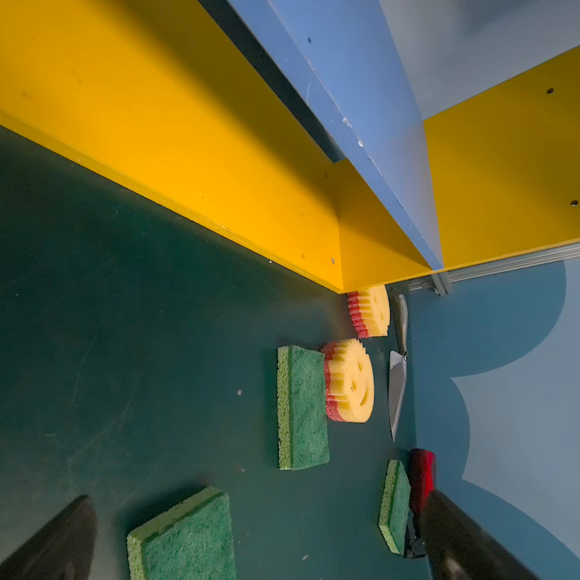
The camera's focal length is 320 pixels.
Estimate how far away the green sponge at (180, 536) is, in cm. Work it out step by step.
Actual span ≈ 7.4 cm
Opposite edges: (126, 541), (232, 532)
Span in pixels = √((232 - 126)² + (541 - 532)²) = 106 px
Distance from the camera = focal length × actual span / span in pixels = 320 × 7.4 / 106 = 22.3 cm
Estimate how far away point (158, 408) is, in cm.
22.7
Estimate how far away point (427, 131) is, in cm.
43.2
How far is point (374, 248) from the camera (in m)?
0.46
